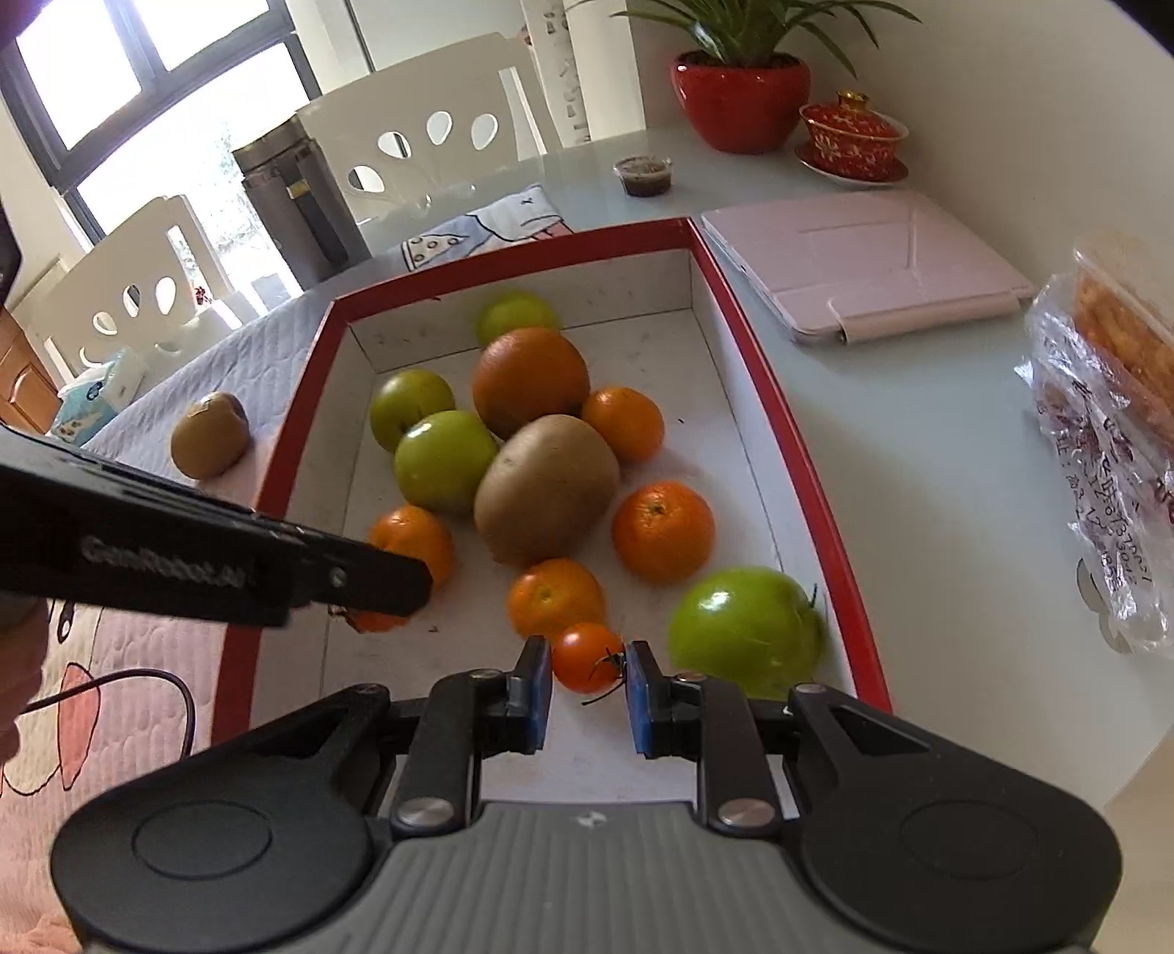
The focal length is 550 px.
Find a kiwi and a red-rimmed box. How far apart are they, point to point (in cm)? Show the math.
Kiwi: pixel (552, 481), depth ≈ 21.2 cm
Red-rimmed box: pixel (646, 303), depth ≈ 31.7 cm
Difference in the image plane ≈ 12.8 cm
Depth difference = 31.7 - 21.2 = 10.5 cm
Total distance = sqrt(difference in the image plane^2 + depth difference^2) = sqrt(12.8^2 + 10.5^2) = 16.6 cm
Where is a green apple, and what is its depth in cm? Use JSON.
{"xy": [748, 627], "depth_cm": 16.5}
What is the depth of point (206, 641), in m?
0.25
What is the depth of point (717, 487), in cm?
24.8
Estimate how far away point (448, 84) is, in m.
0.55
